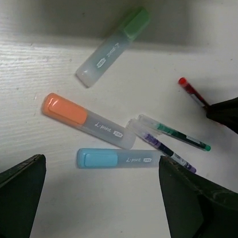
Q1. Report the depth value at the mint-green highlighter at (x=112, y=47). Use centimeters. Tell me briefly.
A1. Looking through the camera, the mint-green highlighter at (x=112, y=47) is about 25.4 centimeters away.

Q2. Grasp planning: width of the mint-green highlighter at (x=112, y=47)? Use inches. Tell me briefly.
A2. The mint-green highlighter at (x=112, y=47) has a width of 1.0 inches.

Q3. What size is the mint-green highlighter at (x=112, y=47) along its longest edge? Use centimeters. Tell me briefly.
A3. The real-world length of the mint-green highlighter at (x=112, y=47) comes to approximately 11.7 centimeters.

